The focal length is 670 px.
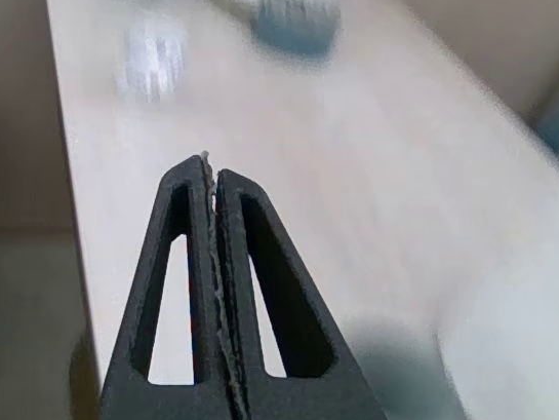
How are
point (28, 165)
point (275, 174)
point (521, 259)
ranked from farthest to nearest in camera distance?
point (28, 165) > point (275, 174) > point (521, 259)

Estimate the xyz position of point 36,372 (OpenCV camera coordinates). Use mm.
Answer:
(-507, 342, 1335)

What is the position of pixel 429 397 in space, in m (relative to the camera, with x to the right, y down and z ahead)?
(0.117, 0.152, 0.572)

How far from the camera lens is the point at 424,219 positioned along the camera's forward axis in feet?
2.51

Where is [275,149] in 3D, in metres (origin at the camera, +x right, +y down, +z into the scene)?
(-0.007, -0.070, 0.785)

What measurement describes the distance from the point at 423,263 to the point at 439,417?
0.18 metres

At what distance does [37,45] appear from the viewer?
1275 millimetres

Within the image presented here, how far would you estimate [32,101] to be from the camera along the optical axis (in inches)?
53.67

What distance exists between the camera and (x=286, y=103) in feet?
2.88

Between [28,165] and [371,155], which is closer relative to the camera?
[371,155]

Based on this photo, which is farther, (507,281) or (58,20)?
(58,20)

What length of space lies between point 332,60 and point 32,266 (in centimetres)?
92.2

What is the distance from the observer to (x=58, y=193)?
5.076 feet

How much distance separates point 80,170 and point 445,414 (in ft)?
1.27

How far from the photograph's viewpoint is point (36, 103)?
53.97 inches

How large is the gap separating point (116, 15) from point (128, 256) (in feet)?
1.56

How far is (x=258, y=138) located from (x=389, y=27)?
0.49 m

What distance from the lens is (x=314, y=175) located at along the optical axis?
769 mm

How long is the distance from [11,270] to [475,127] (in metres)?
1.07

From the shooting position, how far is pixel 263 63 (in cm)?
94.4

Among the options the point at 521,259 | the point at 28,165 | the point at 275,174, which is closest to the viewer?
the point at 521,259

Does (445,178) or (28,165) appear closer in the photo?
(445,178)

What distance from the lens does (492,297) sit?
0.54 metres
